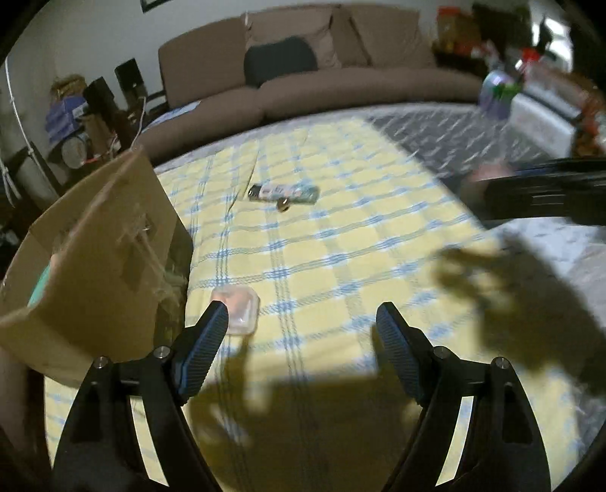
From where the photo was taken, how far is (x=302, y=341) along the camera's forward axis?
143mm

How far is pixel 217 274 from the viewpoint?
0.18 metres

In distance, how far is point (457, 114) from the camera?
389 millimetres

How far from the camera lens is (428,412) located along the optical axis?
46mm

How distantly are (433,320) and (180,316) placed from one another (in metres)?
0.18

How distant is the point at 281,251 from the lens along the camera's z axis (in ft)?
0.65

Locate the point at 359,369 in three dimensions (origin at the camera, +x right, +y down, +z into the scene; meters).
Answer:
(0.035, 0.076, 0.124)

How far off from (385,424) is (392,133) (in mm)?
380

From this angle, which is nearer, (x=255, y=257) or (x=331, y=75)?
(x=255, y=257)

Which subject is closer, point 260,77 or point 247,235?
point 247,235

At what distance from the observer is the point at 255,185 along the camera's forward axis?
270 mm

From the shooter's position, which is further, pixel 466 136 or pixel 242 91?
pixel 242 91

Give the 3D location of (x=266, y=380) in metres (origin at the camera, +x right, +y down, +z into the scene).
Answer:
(-0.022, 0.085, 0.127)

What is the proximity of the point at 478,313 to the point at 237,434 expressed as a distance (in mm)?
178

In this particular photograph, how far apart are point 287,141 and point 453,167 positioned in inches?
9.89

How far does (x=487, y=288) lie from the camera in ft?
0.45

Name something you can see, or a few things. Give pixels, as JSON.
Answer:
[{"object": "small clear plastic case", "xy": [239, 309]}]

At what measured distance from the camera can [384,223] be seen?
0.657 feet
